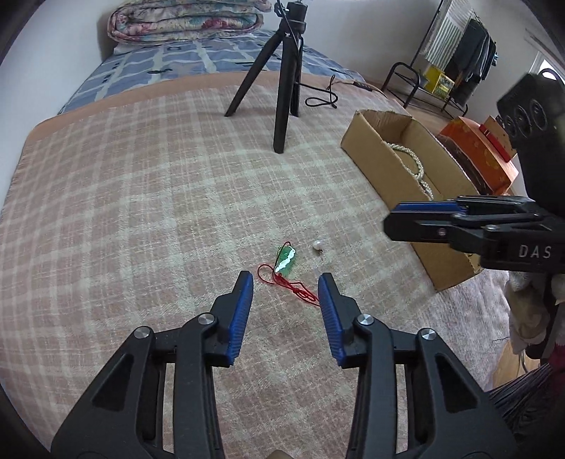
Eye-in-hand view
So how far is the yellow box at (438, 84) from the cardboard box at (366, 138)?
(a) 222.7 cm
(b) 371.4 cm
a
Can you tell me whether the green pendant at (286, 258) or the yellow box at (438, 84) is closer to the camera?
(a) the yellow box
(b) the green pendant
b
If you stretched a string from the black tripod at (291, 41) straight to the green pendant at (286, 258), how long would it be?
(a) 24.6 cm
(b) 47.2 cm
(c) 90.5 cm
a
